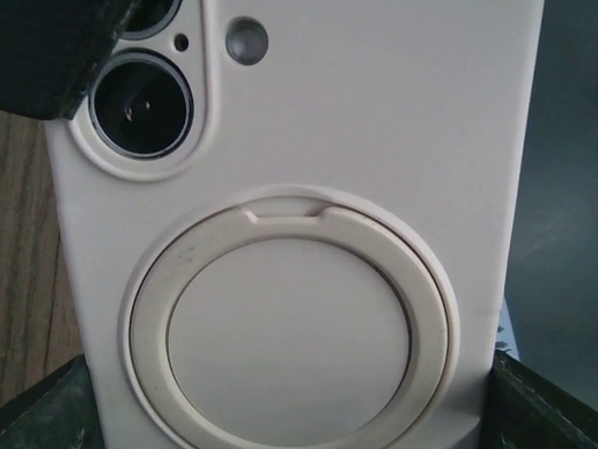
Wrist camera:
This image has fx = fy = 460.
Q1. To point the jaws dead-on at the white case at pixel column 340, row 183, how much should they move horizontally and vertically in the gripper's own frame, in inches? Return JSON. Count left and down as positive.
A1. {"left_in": -0.3, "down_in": -1.8}

